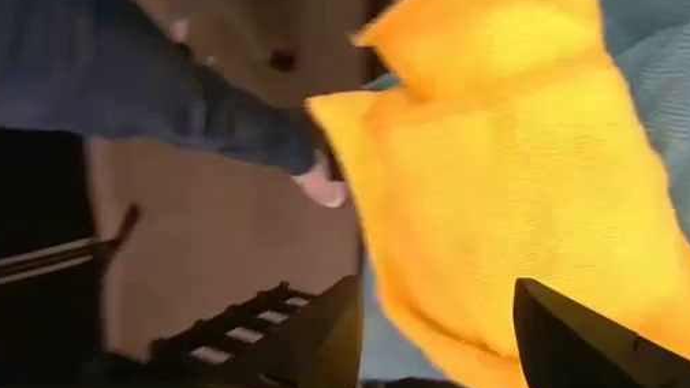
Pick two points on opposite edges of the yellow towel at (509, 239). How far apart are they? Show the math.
Real size ≈ 11.2 cm
Endpoints: (383, 306), (660, 160)
Size in pixels = √((660 − 383)² + (306 − 160)²) = 313 px
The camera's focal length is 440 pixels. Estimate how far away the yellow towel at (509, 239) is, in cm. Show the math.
Depth = focal length × real size / size in pixels = 440 × 11.2 / 313 = 15.7 cm
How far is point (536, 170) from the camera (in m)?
0.142
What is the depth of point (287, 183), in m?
1.134
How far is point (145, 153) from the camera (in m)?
1.340
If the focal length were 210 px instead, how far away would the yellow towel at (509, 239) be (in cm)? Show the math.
Depth = focal length × real size / size in pixels = 210 × 11.2 / 313 = 7.5 cm
